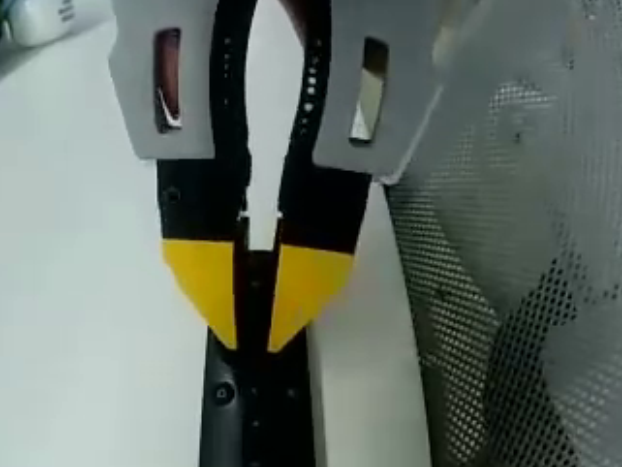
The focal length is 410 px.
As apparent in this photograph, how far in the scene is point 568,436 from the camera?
0.429 feet

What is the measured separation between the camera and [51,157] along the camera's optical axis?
25.9 centimetres

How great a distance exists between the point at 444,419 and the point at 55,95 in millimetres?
429

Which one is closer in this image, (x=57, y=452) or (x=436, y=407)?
(x=57, y=452)

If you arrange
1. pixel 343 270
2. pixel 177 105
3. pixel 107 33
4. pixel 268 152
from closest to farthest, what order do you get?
pixel 177 105
pixel 343 270
pixel 268 152
pixel 107 33

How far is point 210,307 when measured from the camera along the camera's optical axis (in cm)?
12.6

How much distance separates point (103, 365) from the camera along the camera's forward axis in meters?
0.149

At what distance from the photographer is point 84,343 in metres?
0.155

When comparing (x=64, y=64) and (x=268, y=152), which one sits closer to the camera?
(x=268, y=152)

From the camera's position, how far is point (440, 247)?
0.220 metres

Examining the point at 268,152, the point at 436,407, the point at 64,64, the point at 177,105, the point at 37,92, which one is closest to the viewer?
the point at 177,105

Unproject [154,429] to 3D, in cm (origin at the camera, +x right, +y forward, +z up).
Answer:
(-5.8, 13.2, -7.3)

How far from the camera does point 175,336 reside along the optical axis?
0.164 metres

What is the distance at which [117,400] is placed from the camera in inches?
5.45

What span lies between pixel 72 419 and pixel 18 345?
5.1cm

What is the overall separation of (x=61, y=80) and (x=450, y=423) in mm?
474

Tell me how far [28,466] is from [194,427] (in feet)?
0.235

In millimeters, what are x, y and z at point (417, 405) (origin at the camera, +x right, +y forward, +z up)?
(43, 146, -66)

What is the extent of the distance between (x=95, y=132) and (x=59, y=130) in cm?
4.0

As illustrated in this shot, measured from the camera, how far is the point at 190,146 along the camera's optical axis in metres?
0.102

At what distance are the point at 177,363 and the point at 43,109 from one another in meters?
0.313

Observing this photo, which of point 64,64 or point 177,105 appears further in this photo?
point 64,64

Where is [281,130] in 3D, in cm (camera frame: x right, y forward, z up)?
(-1.9, 28.8, 7.4)
